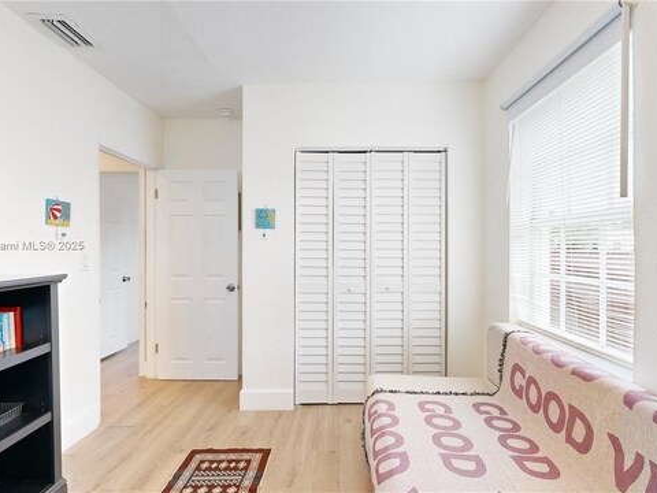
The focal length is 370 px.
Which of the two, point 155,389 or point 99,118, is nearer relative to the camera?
point 99,118

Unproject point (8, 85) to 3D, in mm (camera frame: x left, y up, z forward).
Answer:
(1711, 864, 2092)

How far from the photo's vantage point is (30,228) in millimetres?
2223

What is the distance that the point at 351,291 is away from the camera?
2986 millimetres

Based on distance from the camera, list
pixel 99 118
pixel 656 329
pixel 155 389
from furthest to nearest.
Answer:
pixel 155 389 → pixel 99 118 → pixel 656 329

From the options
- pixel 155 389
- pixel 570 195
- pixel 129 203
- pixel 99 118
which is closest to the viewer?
pixel 570 195

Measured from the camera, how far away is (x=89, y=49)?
2.48 metres

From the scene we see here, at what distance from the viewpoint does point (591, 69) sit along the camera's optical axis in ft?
5.43

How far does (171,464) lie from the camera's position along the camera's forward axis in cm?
223

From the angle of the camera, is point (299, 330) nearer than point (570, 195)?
No

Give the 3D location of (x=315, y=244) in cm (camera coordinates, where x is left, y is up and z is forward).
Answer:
(10, 2, 300)

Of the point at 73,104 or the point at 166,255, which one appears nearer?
the point at 73,104

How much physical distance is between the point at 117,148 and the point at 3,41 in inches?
40.2

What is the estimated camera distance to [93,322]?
9.15 feet

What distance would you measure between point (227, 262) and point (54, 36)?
2060 mm

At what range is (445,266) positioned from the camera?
2.93 m

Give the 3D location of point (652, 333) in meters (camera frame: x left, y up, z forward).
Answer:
(-1.17, -0.31, 1.29)

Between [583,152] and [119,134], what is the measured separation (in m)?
3.21

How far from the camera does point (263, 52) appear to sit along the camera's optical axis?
248cm

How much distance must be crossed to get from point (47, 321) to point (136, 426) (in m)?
1.23

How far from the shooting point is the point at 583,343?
173cm

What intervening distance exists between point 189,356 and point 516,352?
2959 millimetres

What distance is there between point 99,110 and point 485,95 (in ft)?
9.59
